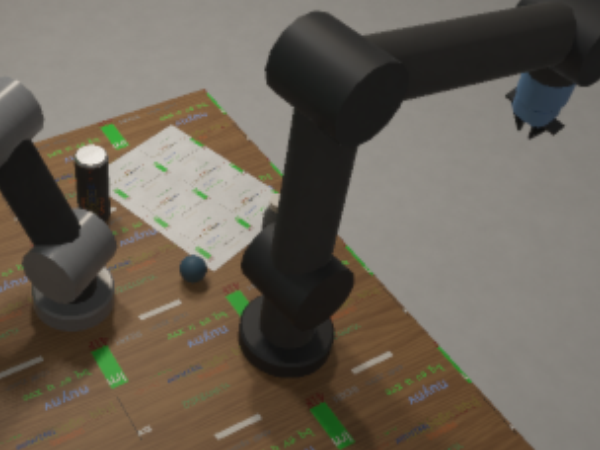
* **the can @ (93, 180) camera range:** 4.3 feet
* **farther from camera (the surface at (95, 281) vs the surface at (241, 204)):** The surface at (241, 204)
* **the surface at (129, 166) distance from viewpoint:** 4.9 feet
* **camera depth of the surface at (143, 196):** 4.8 feet
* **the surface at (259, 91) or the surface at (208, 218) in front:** The surface at (208, 218)
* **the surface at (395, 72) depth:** 3.0 feet
